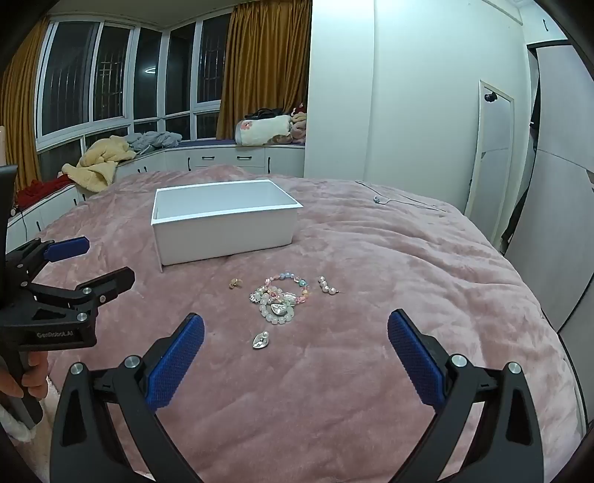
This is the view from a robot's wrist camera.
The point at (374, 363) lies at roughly 25.8 cm from the camera.
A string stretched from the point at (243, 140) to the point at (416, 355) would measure 186.4 cm.
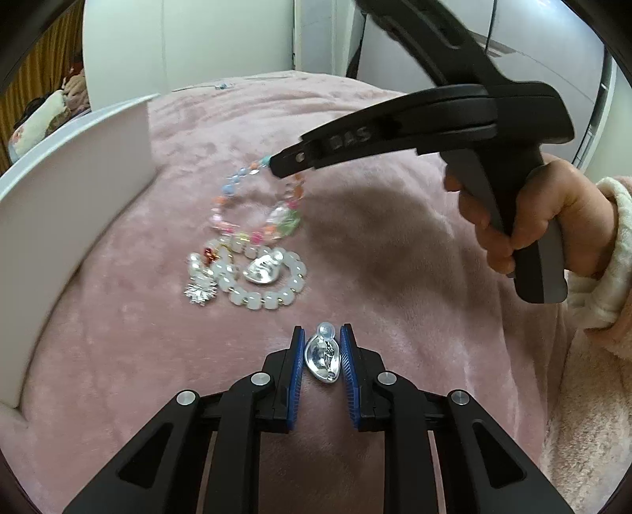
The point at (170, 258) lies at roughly 14.4 cm from the camera.
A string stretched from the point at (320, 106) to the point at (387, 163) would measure 21.2 cm.
